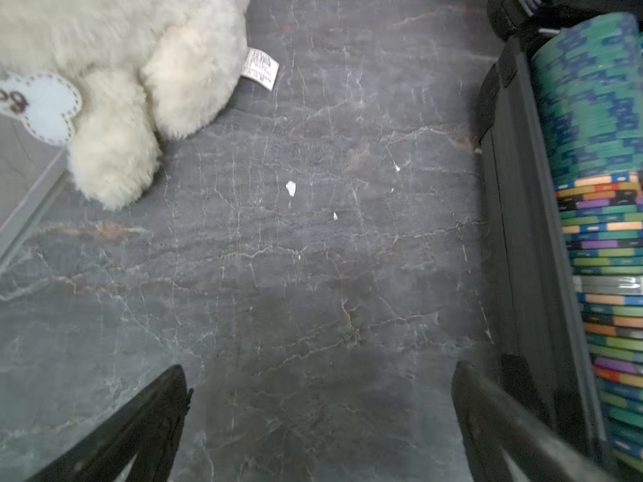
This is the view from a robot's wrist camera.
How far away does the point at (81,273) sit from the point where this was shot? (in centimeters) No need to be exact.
approx. 15 cm

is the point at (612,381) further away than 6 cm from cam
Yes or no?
yes

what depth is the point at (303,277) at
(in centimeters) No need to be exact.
approx. 15 cm

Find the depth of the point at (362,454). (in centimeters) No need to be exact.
approx. 12 cm

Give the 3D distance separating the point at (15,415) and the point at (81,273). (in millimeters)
approx. 67 mm

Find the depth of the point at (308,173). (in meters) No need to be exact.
approx. 0.18 m

